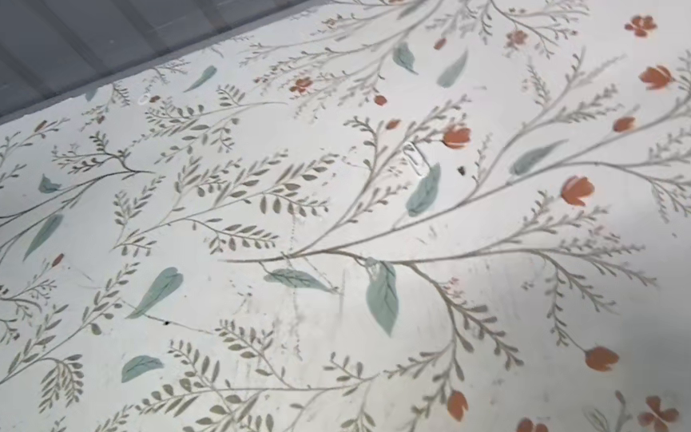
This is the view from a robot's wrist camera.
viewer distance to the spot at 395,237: 26.1 cm
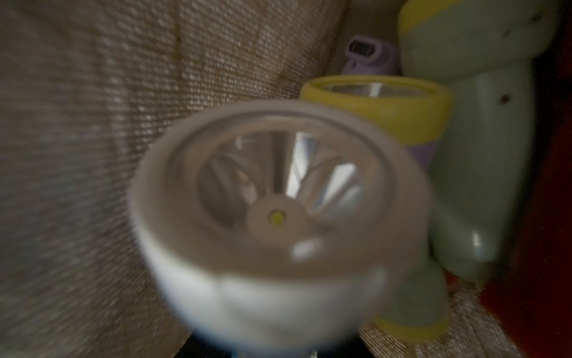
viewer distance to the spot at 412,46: 8.7 cm
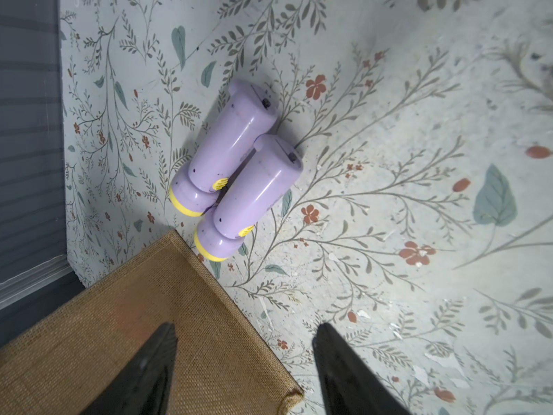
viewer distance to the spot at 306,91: 16.9 cm
